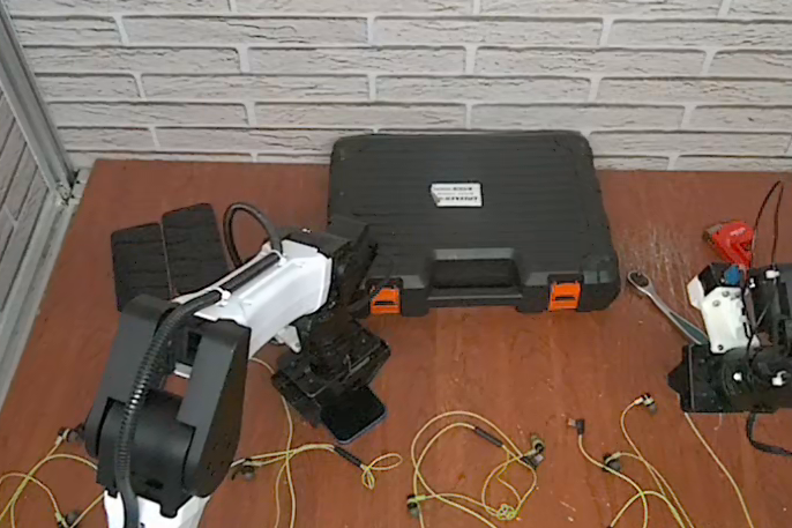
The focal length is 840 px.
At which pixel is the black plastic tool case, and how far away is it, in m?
(508, 210), 1.099 m
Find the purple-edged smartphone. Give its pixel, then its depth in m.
(140, 270), 1.112 m
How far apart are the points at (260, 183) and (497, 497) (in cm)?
58.7
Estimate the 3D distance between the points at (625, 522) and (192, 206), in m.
0.714
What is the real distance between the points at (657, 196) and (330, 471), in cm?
62.6
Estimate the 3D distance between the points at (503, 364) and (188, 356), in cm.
50.3
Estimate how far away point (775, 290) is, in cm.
72.7
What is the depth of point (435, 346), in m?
1.052
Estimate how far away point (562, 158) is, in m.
1.168
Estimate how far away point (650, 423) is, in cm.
98.6
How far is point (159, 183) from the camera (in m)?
1.237
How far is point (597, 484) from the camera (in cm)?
93.9
